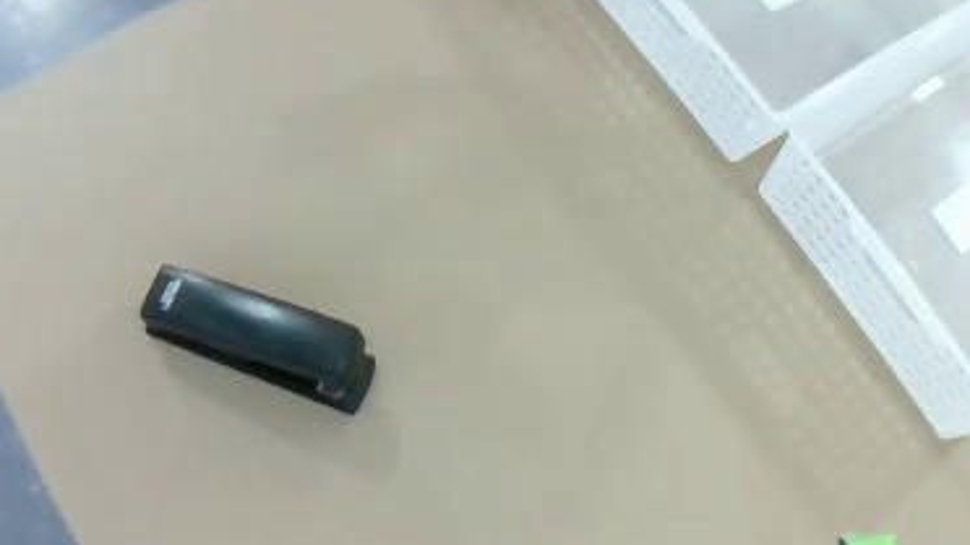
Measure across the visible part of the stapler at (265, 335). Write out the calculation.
Actual size ≈ 12.1 cm
Edges: (149, 289), (371, 378)
Size in the image = √((371 - 149)² + (378 - 289)²) = 239 px
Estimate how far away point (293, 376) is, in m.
0.464
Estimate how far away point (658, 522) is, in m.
0.490
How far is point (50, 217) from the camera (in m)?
0.489
